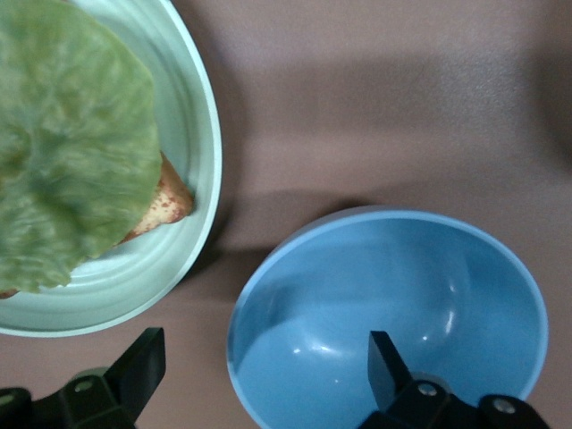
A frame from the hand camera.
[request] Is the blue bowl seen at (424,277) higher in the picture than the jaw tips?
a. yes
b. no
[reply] a.
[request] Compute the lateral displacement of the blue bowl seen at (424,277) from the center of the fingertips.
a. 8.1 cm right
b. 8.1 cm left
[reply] a.
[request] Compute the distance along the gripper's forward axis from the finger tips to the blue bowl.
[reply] 2.0 cm
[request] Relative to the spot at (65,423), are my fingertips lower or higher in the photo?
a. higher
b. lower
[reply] a.
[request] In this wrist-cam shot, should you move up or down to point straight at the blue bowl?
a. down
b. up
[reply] b.
